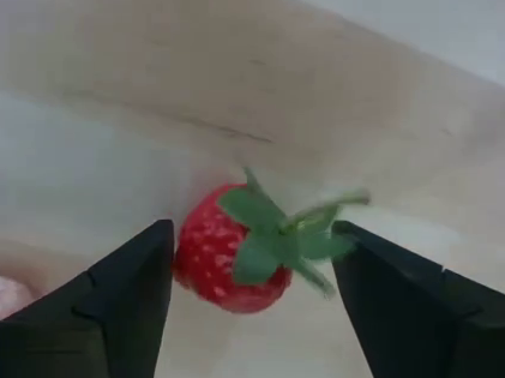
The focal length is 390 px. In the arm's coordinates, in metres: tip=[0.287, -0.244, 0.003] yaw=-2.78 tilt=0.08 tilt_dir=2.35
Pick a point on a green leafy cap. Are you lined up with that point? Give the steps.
Green leafy cap: at (259, 253)
Going straight down, the gripper lands at: (264, 238)
Gap right in the image ≈ -0.003 m
Gap up in the image ≈ 0.008 m, after correcting for the viewing angle (in raw pixels, the point is below the landing spot)
Image right, in the arm's axes = (cos(yaw), sin(yaw)) = (cos(-2.78), sin(-2.78)) = (-0.935, -0.354)
Image up, in the arm's axes = (-sin(yaw), cos(yaw)) = (0.354, -0.935)
Move = gap right * image right + gap up * image up = -0.003 * (-0.935, -0.354) + 0.008 * (0.354, -0.935) = (0.006, -0.006) m
Goal = tip + move = (0.287, -0.244) + (0.006, -0.006) = (0.293, -0.250) m
Length of the move = sqrt(0.006^2 + (-0.006)^2) = 0.008 m
Lined up (within 0.02 m)? 0.008 < 0.02, so yes
